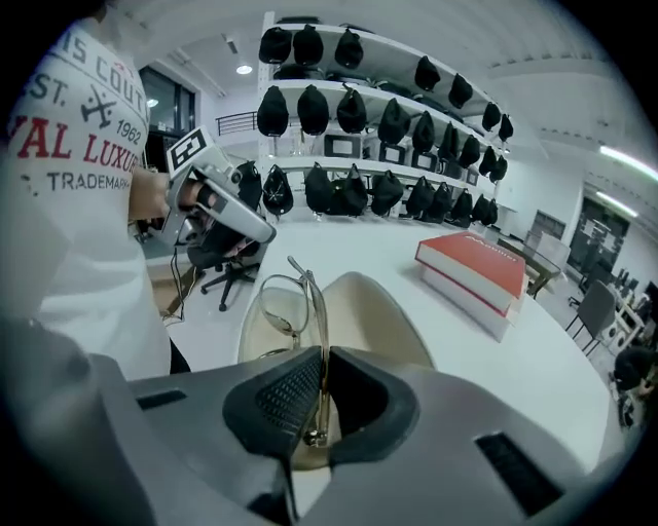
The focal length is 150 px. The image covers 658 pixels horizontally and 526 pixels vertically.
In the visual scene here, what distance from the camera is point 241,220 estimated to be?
0.586ft

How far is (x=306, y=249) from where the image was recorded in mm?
358

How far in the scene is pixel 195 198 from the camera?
0.164 metres

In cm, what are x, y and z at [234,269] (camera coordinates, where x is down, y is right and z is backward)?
(1.9, -82.3, -123.8)

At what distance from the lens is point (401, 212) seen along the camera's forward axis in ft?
3.601

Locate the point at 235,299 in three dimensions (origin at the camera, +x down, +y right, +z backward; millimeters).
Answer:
(261, -760, -1145)

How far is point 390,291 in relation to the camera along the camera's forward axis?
23.5cm

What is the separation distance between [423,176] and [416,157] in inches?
8.99

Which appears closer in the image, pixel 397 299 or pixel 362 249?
pixel 397 299

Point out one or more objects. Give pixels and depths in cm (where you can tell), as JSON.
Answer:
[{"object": "case", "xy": [376, 320]}, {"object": "glasses", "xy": [285, 308]}, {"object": "book", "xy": [472, 265], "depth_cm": 17.2}]

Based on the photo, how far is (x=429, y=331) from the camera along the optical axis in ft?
0.553

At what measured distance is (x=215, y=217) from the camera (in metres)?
0.169

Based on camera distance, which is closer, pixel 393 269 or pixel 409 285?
pixel 409 285

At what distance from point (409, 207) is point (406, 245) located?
0.694m

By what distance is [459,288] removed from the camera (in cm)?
18.7

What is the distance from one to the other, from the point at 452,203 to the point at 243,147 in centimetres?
482.9

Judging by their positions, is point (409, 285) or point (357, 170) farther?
point (357, 170)

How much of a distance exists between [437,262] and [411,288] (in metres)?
0.059
